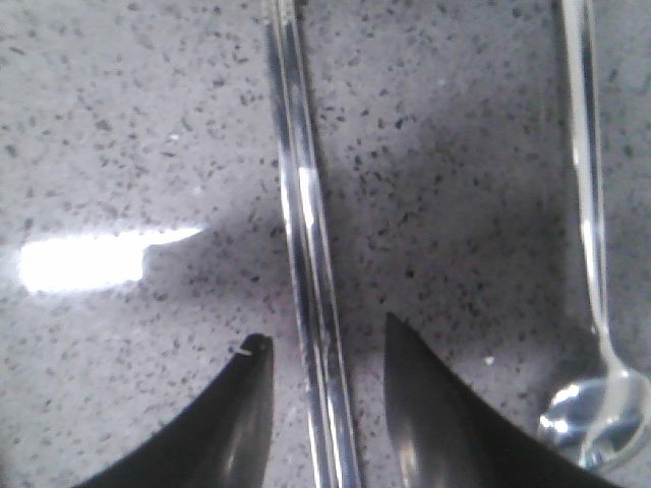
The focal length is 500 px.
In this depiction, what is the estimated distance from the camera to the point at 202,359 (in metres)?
0.144

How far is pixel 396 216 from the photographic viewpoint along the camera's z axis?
0.450ft

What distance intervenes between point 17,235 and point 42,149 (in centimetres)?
2.4

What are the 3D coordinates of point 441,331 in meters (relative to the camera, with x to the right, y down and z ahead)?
(0.034, 0.029, 0.145)

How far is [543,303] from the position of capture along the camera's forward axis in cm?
14.4

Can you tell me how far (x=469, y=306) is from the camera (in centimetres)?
14.3

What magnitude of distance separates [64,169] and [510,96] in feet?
0.386

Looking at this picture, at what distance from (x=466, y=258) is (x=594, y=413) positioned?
0.064 m

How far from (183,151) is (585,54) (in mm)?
107

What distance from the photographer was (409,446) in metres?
0.096

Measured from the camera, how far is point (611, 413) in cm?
15.2

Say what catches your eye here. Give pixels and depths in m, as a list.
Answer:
- metal spoon (600, 397): 0.151 m

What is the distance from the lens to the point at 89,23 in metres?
0.125

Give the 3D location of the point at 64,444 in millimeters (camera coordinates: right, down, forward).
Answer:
(-75, 62, 148)

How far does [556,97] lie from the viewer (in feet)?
0.433
